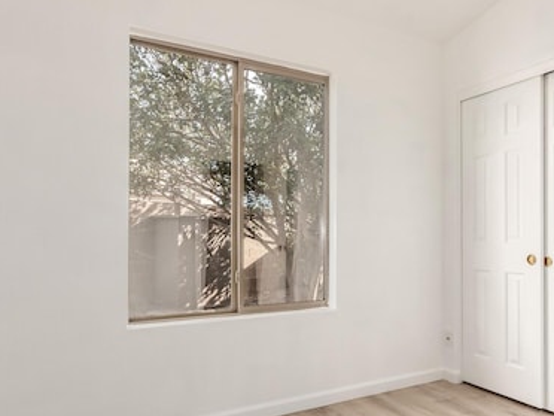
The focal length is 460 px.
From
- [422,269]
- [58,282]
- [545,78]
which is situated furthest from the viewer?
[422,269]

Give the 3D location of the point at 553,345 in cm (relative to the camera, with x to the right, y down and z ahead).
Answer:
(175, 87, 269)

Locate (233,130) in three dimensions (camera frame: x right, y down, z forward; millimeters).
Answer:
(-254, -470, 2917)

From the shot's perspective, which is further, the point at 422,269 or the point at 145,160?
the point at 422,269

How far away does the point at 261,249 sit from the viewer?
9.74ft

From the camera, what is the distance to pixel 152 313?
2.65 metres

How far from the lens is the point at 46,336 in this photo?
235cm

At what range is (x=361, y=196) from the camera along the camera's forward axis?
10.5 feet

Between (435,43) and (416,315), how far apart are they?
2.12 metres

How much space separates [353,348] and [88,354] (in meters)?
1.65

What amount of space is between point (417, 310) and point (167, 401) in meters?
1.88

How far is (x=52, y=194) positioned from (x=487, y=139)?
2.76 meters

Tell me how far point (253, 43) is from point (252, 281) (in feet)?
4.79

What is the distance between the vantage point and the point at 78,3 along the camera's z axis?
8.22 ft

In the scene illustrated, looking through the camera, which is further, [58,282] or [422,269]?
[422,269]

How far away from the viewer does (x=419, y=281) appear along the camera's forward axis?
134 inches

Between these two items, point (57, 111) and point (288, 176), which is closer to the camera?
point (57, 111)

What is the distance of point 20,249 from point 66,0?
125 cm

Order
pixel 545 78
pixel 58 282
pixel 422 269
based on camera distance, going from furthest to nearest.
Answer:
pixel 422 269 > pixel 545 78 > pixel 58 282

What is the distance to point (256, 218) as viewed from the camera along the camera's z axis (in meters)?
2.97

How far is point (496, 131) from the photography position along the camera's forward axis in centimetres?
313

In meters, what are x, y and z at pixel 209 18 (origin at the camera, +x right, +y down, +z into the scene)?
(-0.37, -1.09, 2.79)

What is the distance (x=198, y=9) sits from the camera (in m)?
2.77
